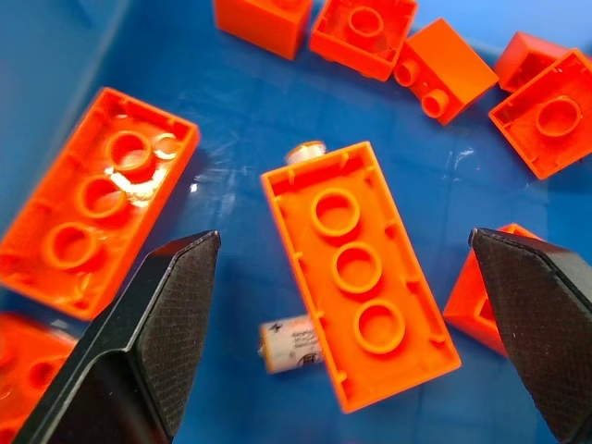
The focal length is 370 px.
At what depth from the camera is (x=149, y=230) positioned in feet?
0.354

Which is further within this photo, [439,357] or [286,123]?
[286,123]

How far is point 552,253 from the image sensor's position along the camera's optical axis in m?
0.072

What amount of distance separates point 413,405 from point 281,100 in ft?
0.357

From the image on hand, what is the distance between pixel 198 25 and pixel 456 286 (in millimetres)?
129

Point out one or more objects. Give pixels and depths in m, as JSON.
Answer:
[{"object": "small silver battery", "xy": [291, 345], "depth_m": 0.101}]

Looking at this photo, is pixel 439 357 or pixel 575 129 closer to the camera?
pixel 439 357

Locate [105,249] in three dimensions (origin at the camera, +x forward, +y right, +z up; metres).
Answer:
(0.099, -0.050, -0.008)

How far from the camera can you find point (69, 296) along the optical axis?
0.308 ft

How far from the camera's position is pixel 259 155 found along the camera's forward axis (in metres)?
0.124

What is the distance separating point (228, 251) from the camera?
115mm

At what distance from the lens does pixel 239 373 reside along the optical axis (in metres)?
0.105

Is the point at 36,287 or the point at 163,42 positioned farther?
the point at 163,42

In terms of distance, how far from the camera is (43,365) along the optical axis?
0.090 metres

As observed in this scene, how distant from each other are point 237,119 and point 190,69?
25mm

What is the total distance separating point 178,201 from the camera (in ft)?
0.377

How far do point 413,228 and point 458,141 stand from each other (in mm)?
40

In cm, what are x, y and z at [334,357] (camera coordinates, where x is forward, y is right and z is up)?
(8.9, 1.1, -3.3)
